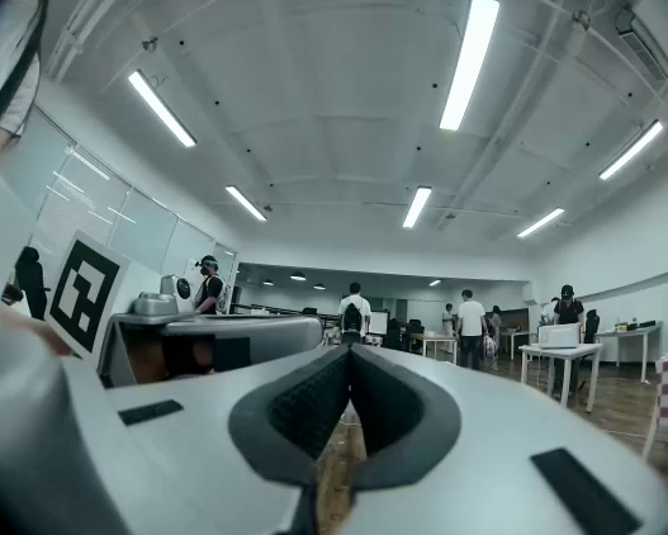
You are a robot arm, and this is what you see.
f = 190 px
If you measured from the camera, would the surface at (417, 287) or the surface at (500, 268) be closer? surface at (500, 268)
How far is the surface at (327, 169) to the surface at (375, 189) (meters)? 1.09
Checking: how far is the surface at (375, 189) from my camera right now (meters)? 3.72
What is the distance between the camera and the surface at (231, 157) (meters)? 3.10
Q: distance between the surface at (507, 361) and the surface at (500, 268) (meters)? 2.42
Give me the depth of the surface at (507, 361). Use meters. 3.46
